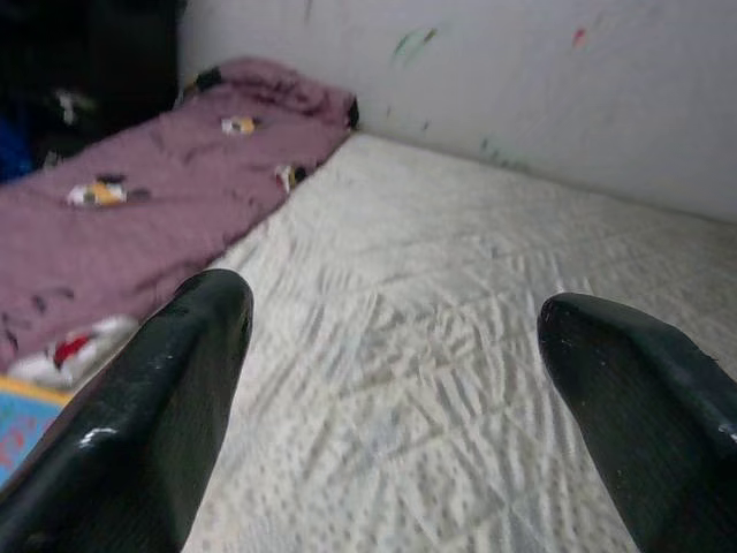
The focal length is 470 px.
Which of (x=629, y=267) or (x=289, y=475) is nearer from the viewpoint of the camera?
(x=289, y=475)

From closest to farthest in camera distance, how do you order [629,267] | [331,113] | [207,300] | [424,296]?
[207,300] < [424,296] < [629,267] < [331,113]

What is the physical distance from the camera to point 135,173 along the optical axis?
85.6 centimetres

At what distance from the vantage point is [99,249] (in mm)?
651

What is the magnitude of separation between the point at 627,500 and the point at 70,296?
0.631 m

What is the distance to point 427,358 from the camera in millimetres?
618

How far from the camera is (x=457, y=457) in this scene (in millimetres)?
496

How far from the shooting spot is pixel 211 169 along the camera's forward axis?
3.007 ft

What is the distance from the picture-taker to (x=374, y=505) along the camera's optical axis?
1.435 ft

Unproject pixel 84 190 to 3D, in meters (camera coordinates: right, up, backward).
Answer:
(-0.482, 0.142, -0.779)

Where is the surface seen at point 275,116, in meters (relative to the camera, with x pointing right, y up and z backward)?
(-0.249, 0.407, -1.203)

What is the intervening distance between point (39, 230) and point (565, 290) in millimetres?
838

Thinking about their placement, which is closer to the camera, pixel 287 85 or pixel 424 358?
pixel 424 358

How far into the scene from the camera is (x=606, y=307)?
0.277 feet

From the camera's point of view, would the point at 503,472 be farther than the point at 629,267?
No

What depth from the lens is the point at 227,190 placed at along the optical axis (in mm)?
862

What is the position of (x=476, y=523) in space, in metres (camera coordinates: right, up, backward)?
(0.097, -0.233, -0.438)

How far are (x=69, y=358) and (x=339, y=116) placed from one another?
93.5 centimetres

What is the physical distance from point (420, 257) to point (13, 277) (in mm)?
588

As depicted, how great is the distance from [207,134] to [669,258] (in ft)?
3.488

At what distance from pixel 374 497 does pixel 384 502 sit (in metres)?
0.010

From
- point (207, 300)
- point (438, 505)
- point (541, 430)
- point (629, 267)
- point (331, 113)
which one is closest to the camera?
point (207, 300)

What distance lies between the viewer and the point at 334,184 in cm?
101.4
